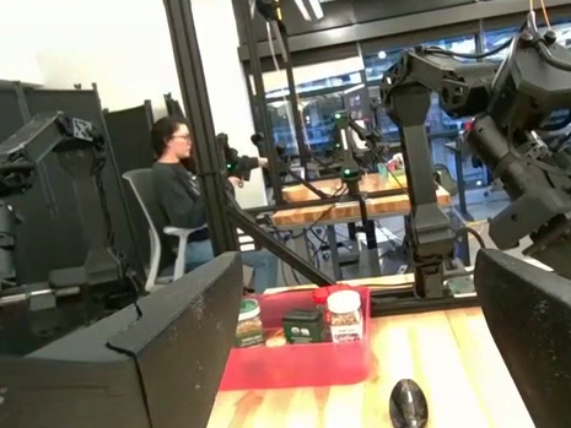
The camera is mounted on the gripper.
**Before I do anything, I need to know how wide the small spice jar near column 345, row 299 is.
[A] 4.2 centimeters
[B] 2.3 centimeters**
A

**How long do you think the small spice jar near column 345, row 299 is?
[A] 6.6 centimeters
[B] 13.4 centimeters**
A

